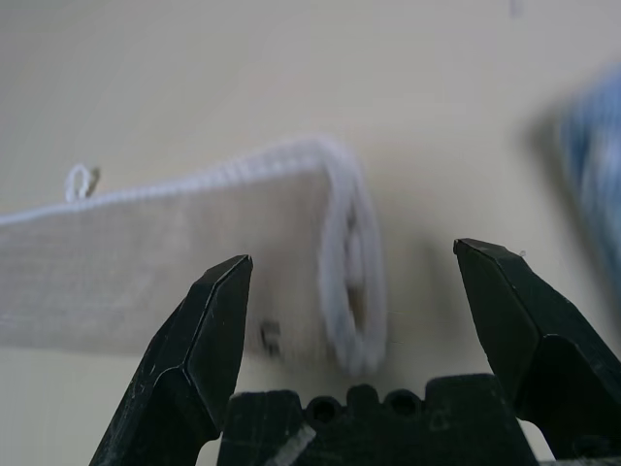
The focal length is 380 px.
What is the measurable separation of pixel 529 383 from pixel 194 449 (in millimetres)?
73

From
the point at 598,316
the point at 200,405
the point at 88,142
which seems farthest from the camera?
the point at 88,142

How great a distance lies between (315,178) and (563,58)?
0.396ft

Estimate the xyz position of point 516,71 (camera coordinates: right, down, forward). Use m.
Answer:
(0.096, -0.073, 0.171)

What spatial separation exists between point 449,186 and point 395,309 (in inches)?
2.26

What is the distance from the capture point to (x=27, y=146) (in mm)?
309

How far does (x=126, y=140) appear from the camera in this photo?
0.859ft

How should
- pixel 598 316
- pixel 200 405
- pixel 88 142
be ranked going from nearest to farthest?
pixel 200 405 → pixel 598 316 → pixel 88 142

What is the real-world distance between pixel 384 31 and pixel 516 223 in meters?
0.131

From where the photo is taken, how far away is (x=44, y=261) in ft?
0.776

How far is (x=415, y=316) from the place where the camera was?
15.0 cm

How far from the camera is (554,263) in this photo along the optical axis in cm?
13.8

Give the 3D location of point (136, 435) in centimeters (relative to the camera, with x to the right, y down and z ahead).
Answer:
(-2.9, 3.4, 6.4)

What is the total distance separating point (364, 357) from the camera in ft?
0.502

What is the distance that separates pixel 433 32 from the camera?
0.648 feet

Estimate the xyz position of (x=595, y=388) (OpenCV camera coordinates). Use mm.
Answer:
(51, 27, 66)

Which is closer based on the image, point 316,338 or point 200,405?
point 200,405

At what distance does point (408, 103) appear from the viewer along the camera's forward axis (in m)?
0.187

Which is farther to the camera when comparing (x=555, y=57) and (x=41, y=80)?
(x=41, y=80)

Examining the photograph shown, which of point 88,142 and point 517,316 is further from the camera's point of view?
point 88,142

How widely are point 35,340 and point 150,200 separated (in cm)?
10.4

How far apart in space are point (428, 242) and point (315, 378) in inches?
2.91

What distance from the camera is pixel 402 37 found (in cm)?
20.4
